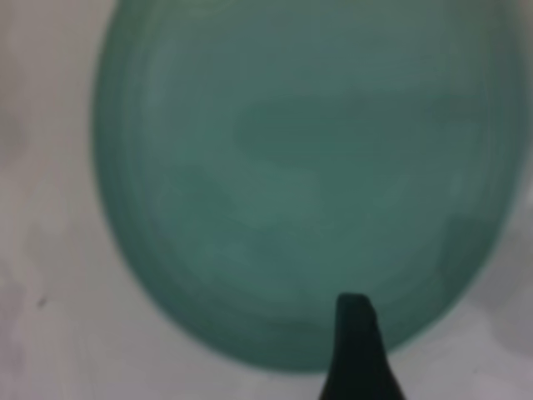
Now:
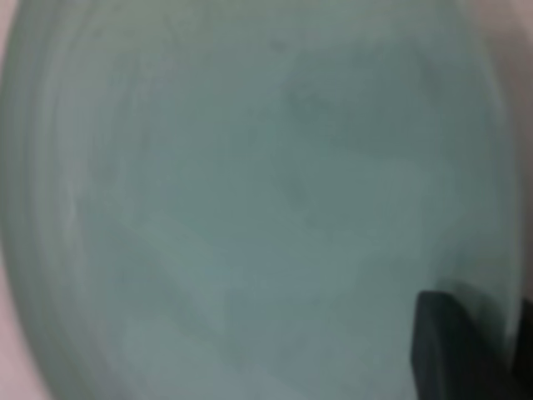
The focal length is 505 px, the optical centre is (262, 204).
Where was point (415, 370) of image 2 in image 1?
on the gripper
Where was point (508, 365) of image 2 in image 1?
on the gripper
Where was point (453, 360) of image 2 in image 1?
on the gripper
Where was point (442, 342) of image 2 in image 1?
on the gripper
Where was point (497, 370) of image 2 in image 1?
on the gripper
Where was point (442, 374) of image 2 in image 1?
on the gripper
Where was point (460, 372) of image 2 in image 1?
on the gripper
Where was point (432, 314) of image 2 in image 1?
on the gripper
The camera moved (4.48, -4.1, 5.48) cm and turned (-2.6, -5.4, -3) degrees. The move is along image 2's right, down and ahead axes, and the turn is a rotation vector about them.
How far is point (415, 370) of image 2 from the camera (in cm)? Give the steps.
Same point in image 1: it moves with the camera, so can't triangulate
Estimated depth ≈ 12.3 cm
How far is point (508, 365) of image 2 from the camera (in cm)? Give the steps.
Same point in image 1: it moves with the camera, so can't triangulate
Estimated depth ≈ 11.1 cm
